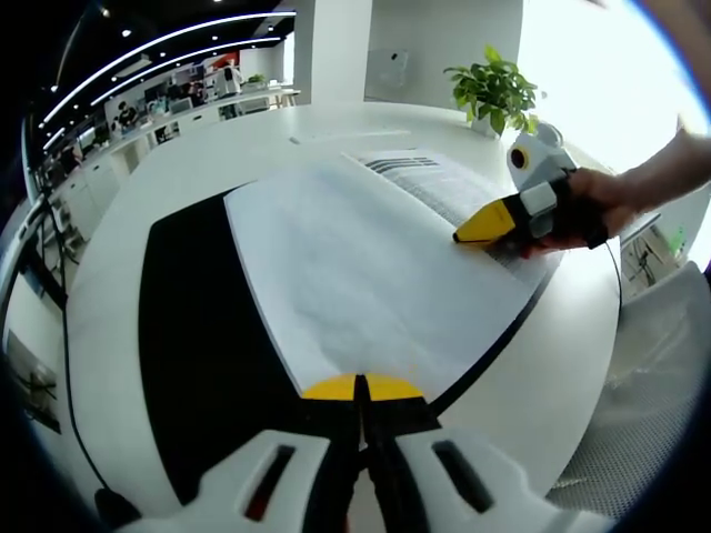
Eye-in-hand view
### Which sits further from the lens, point [262, 123] or point [287, 250]?
A: point [262, 123] B: point [287, 250]
A

### dist point [330, 253] to point [351, 361]?
A: 35 inches B: 8 inches C: 4 inches D: 16 inches
C

### closer one? point [407, 104] / point [351, 361]
A: point [351, 361] B: point [407, 104]
A

### How do point [411, 108] and point [343, 84] compare, which is closer to the camera?
A: point [343, 84] B: point [411, 108]
B

### Depth estimate for point [330, 253], please.
A: 7 inches B: 15 inches
A

